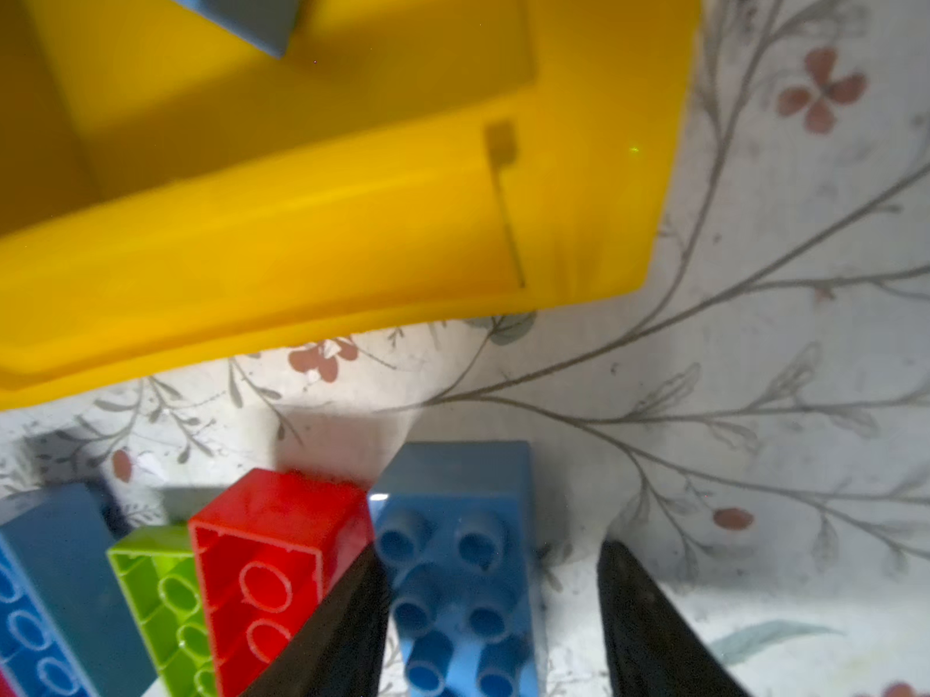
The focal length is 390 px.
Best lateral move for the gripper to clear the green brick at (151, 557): right.
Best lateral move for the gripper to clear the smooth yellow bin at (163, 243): right.
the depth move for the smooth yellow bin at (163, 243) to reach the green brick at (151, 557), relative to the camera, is farther
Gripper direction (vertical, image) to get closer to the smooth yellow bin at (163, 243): up.
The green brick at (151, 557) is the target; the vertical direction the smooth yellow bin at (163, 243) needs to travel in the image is down.
